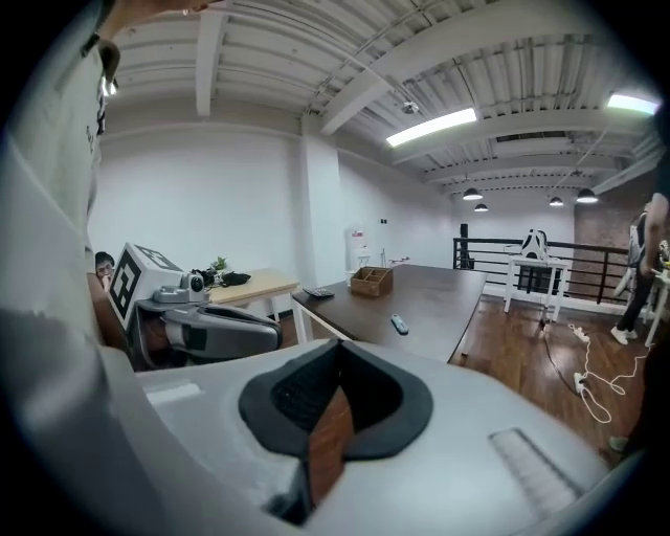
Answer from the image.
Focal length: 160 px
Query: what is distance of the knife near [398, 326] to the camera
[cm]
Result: Depth: 48.5 centimetres.
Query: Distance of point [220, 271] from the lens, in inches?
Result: Somewhere near 57.8 inches.
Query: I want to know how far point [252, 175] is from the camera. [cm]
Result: Looks like 166.8 centimetres.
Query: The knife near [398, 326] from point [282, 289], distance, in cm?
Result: Close to 85.5 centimetres.
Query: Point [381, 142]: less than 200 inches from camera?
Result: yes
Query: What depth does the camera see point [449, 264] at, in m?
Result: Approximately 5.473 metres.
